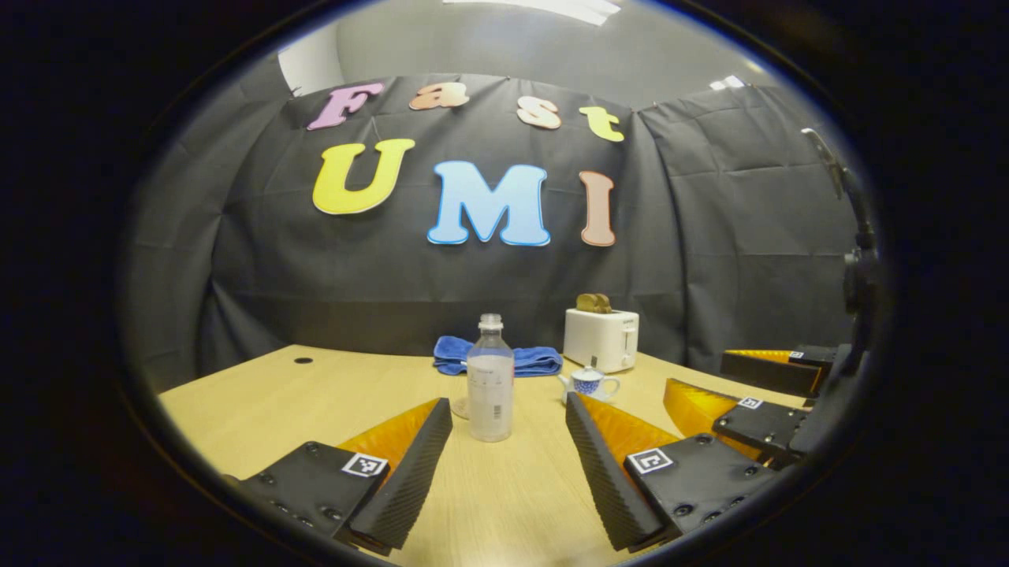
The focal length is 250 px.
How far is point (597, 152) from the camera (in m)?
0.833
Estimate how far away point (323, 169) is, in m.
0.647
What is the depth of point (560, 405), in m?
0.432
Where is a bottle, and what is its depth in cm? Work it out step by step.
Location: (489, 357)
Edges: (467, 377), (513, 377)
Size in pixels = 513 − 467 = 46 px
Actual size ≈ 5.8 cm
Distance from the camera = focal length × actual size / size in pixels = 250 × 5.8 / 46 = 31.5 cm
